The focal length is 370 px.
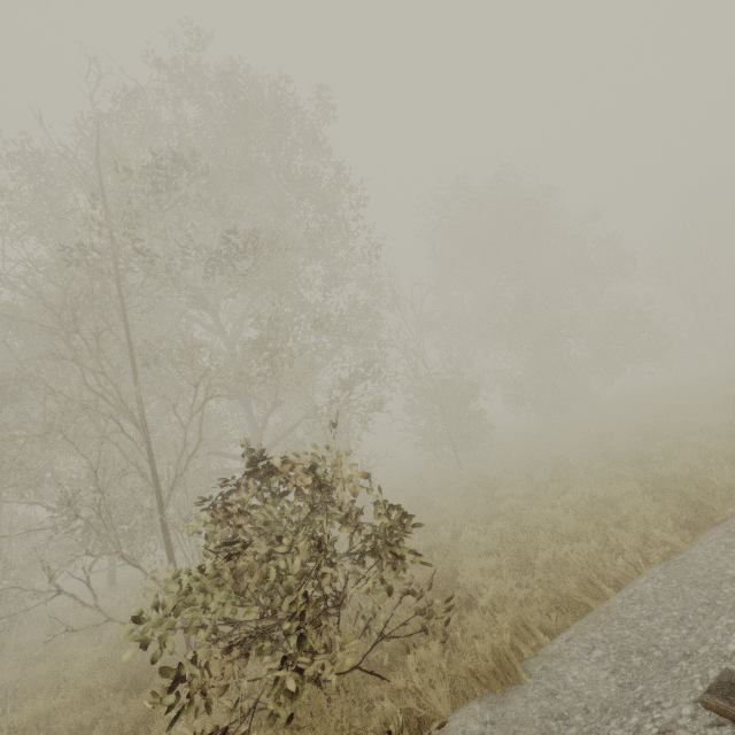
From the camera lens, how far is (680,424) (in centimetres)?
1266

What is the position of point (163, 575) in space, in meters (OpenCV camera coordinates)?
(-7.71, 7.88, 13.90)

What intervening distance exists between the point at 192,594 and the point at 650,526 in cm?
637

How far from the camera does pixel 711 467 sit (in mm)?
7715

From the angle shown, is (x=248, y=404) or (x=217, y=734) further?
(x=248, y=404)

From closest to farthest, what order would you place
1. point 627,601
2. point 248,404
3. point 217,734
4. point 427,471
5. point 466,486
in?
1. point 217,734
2. point 627,601
3. point 466,486
4. point 248,404
5. point 427,471

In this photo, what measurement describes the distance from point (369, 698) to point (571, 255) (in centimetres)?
3001

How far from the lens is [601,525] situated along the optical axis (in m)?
6.77

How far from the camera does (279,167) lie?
14.2 m

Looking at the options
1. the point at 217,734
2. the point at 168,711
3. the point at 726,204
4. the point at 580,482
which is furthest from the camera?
the point at 726,204

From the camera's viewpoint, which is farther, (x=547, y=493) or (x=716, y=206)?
(x=716, y=206)

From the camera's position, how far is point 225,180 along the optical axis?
12.9m

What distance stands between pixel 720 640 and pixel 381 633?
3.00 m

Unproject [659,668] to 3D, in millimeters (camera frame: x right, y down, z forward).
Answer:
(2403, 2479, 3021)

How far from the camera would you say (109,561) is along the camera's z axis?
14289 mm

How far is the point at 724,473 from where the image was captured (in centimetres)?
728

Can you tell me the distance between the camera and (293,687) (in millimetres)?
2766

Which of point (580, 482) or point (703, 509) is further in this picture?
point (580, 482)

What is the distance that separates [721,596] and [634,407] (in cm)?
1830

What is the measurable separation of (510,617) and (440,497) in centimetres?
855

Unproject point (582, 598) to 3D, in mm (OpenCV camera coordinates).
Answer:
(2705, 2907, 4617)

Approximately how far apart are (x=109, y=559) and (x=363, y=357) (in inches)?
508
